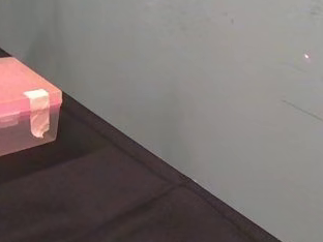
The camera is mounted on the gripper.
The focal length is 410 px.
What's the camera depth reading for the surface at (28, 62) (mm)? Answer in JSON. -> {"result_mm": 1209}
Let me know the depth of the surface at (120, 153). (Unit: mm) Answer in JSON. -> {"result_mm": 421}
Under 600 mm from the camera, the surface at (118, 80)? Answer in JSON. -> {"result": false}
Judge whether the surface at (53, 238) lies more than 500 mm away from the camera. Answer in JSON. -> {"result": false}
What depth would a depth sensor at the camera report for the surface at (135, 192) (mm)? Answer in JSON. -> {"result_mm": 374}
